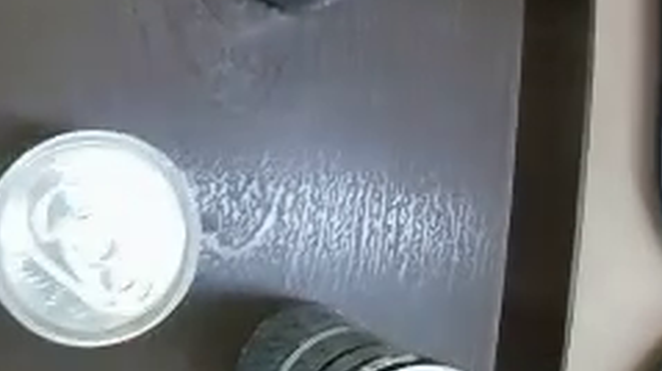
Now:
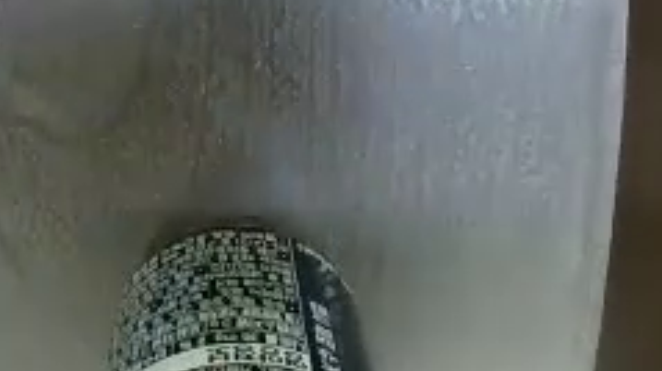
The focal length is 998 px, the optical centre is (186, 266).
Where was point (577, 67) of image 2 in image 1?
[484, 240]
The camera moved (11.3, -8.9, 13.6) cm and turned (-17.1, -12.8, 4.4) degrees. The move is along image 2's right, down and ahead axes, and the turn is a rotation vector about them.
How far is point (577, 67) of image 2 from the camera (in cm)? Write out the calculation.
Match in image 1: (484, 240)
Lens distortion: too large to triangulate
Estimated depth ~ 19.1 cm
